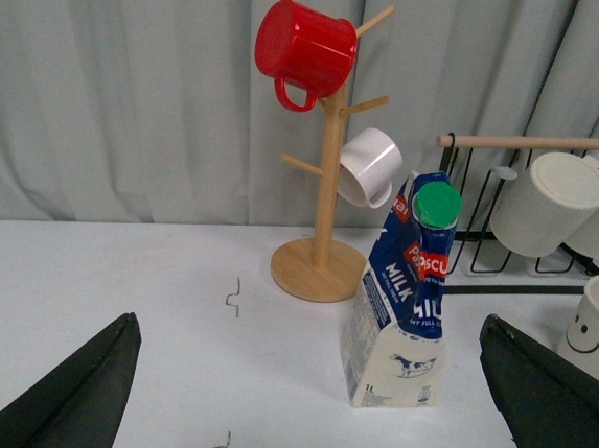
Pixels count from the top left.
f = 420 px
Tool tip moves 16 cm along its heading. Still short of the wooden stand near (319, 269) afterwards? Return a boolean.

true

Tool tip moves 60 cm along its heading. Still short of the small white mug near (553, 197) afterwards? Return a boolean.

false

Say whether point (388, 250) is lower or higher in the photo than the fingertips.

In the photo, point (388, 250) appears higher than the fingertips.

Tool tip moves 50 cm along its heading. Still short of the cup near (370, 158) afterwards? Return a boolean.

false

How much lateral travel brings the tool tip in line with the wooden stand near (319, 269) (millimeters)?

61 mm right, approximately.

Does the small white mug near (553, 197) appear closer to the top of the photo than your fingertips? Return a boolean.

True.

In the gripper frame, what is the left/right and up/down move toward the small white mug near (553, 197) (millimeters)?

It's 279 mm right and 109 mm down.

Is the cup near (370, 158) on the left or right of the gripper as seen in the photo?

Going by the photo, right.

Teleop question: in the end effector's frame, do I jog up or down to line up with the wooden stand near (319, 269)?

Move the gripper down.

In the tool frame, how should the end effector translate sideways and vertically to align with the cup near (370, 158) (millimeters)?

You'd move 110 mm right and 93 mm down.

